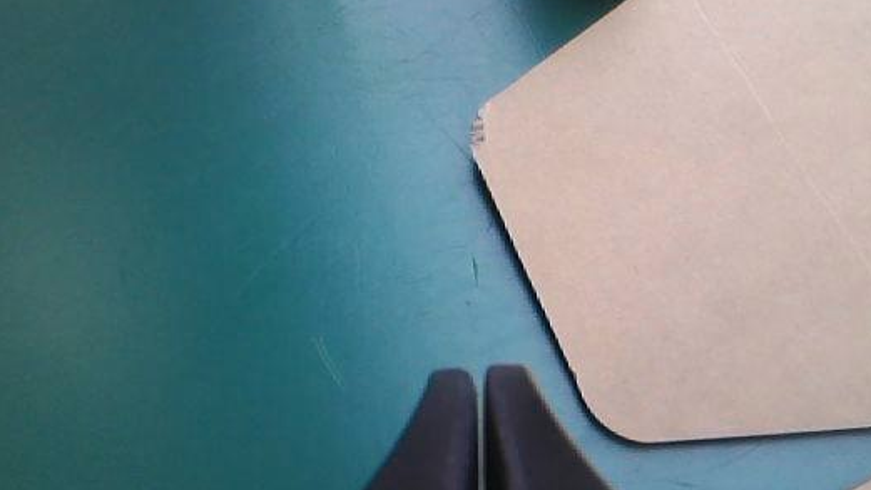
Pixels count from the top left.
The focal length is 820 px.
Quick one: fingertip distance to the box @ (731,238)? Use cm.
16.9

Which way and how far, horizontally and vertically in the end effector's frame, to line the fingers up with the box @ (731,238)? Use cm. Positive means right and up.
(8.3, -3.0)

